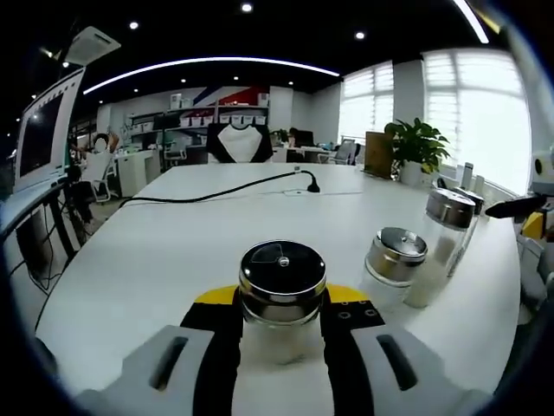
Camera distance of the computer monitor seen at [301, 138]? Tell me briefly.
Approximately 317.6cm.
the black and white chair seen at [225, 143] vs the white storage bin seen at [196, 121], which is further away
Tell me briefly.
It's the white storage bin.
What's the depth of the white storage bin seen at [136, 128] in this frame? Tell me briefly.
It's about 343.7cm away.
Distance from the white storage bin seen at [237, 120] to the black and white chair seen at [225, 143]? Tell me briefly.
Somewhere around 385.0cm.
